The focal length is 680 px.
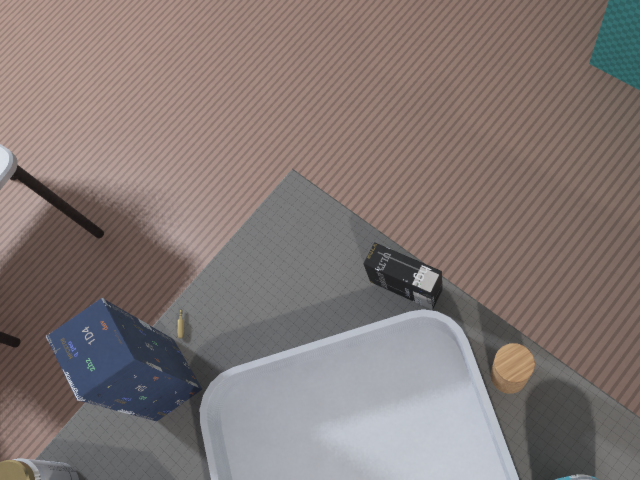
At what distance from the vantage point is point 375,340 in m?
0.82

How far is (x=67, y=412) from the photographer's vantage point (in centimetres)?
181.7

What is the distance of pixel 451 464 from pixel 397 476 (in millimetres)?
62

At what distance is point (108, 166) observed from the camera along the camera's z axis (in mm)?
2073

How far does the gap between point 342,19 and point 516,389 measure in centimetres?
160.9

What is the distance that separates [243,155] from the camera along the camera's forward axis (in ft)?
6.56

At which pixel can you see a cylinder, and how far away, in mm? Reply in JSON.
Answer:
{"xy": [512, 368], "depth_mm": 704}

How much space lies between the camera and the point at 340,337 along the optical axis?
77.6 cm

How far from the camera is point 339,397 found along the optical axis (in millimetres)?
805

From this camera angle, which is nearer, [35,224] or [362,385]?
[362,385]

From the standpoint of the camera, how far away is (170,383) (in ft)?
2.51

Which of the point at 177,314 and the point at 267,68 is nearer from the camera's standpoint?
the point at 177,314

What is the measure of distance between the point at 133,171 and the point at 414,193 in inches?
33.25

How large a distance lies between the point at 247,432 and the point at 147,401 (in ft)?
0.41

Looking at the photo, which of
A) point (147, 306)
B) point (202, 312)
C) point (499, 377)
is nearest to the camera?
point (499, 377)

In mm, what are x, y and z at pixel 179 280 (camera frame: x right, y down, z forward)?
(-391, 113, 1895)

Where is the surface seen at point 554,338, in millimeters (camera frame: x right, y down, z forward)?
(571, 240, 1658)

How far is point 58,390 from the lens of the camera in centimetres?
184.4
